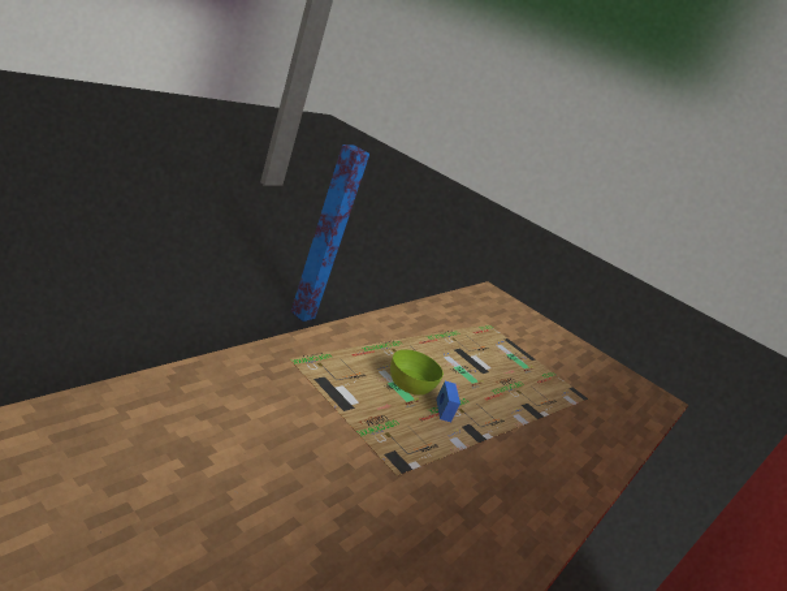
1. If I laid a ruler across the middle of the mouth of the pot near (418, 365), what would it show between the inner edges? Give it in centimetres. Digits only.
9.9
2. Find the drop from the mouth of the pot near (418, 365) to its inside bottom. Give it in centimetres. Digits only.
3.9
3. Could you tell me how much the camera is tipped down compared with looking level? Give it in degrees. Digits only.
24
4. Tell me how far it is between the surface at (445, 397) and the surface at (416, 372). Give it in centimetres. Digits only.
11.8
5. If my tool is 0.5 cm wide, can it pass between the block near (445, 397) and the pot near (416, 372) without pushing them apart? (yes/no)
Yes.
